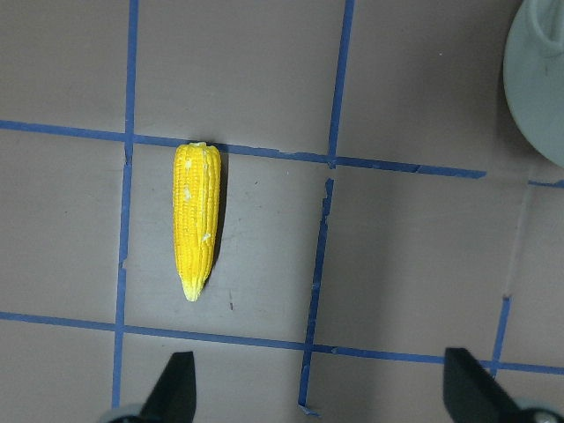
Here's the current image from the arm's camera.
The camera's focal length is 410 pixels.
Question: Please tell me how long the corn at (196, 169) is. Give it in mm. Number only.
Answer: 186

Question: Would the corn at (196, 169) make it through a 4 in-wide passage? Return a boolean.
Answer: True

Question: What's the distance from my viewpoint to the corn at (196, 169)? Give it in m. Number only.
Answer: 0.443

